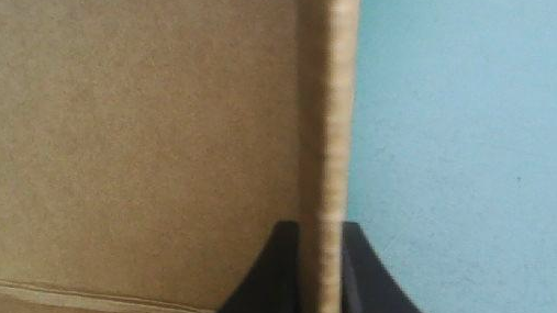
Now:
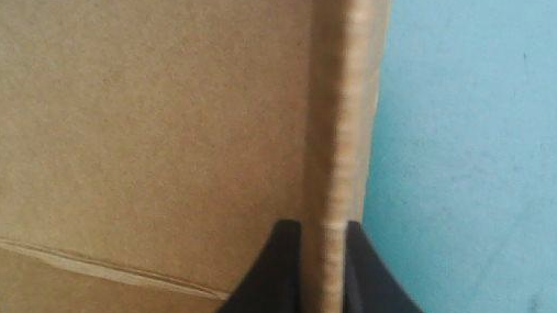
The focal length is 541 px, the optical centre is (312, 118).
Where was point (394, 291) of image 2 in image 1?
on the gripper
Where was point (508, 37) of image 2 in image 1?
[497, 167]
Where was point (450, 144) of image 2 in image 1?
[438, 254]
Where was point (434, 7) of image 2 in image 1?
[437, 129]
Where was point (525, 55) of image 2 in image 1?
[511, 185]
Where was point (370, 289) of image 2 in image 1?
on the gripper
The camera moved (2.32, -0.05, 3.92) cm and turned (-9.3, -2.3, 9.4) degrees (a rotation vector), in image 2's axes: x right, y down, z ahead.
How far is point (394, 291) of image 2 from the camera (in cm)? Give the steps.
In image 1: it moves with the camera, so can't triangulate
Estimated depth ≈ 8.8 cm
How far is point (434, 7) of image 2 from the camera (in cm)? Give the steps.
In image 1: (437, 129)
Lens distortion: small
Without the rotation = (437, 129) rotated by (9.3, 2.3, -9.4) degrees = (455, 18)
Disparity in x = 455 − 434 = 21 px
Pixels from centre = 455 − 312 = 143 px
Depth = (focal length × move right − pixels from centre × move ahead) / disparity = (541 × 2.32 − 143 × 3.92) / 21 = (1255.12 − 560.56) / 21 = 694.56 / 21 = 33.1 cm
